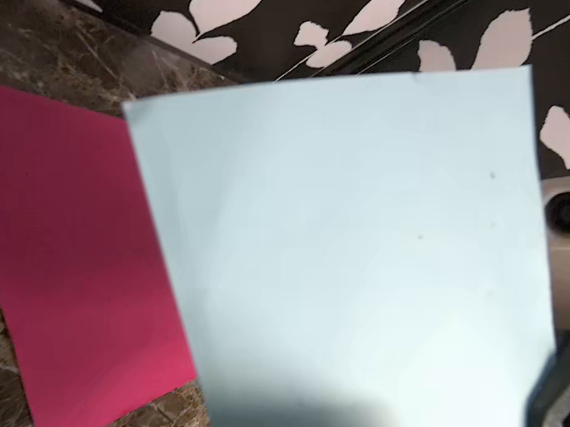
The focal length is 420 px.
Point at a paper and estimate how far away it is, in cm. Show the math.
Pixel: (80, 277)
Edge pixels: (30, 94), (119, 417)
Size in the image = sqrt((119 - 30)^2 + (417 - 94)^2) = 335 px
True size ≈ 20.9 cm
Distance from the camera = focal length * true size / size in the image = 420 * 20.9 / 335 = 26.2 cm
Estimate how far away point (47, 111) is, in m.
0.288
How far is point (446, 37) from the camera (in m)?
0.696
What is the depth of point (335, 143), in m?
0.088
